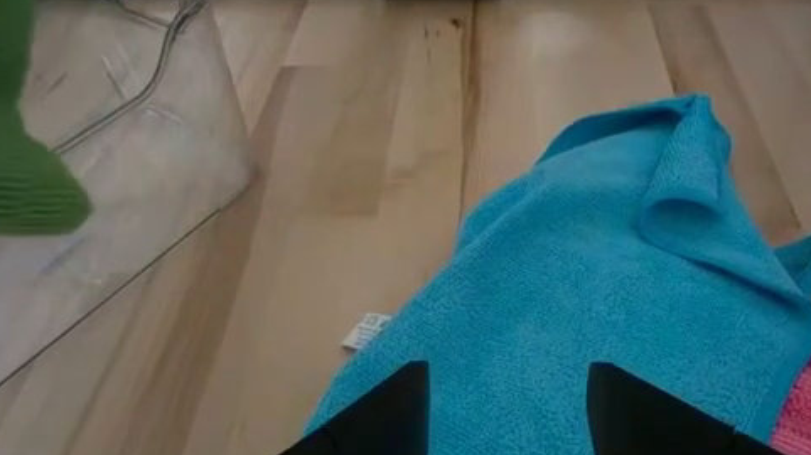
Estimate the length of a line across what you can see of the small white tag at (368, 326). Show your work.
True span ≈ 2.3 cm
Endpoints: (347, 348), (382, 313)
Apparent span = √((382 − 347)² + (348 − 313)²) = 49 px
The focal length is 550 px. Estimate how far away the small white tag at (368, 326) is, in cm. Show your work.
Distance from the camera = focal length × true span ÷ apparent span = 550 × 2.3 ÷ 49 = 25.8 cm
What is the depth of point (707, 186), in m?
0.26
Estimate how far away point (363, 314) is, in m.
0.27
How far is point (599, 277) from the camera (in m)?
0.25
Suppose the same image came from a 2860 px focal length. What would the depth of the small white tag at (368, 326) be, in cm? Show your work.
Distance from the camera = focal length × true span ÷ apparent span = 2860 × 2.3 ÷ 49 = 134.2 cm
